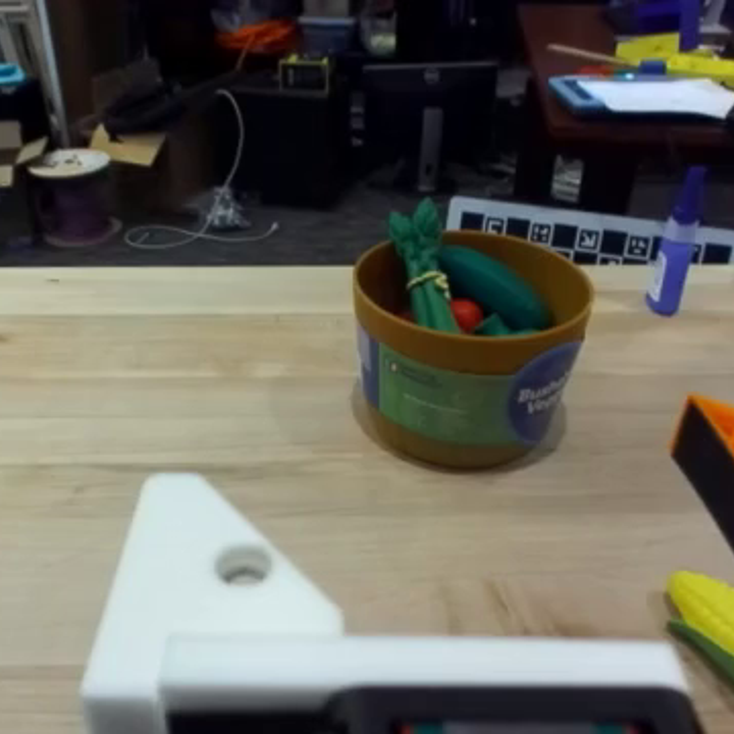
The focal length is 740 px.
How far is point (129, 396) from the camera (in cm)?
51.4
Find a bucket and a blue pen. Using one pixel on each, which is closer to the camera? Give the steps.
Bucket: at (459, 390), depth ≈ 40.2 cm
Blue pen: at (673, 264), depth ≈ 58.8 cm
Comparison: 40.2 < 58.8
Closer to the camera: bucket
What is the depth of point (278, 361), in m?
0.549
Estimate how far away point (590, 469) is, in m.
0.447
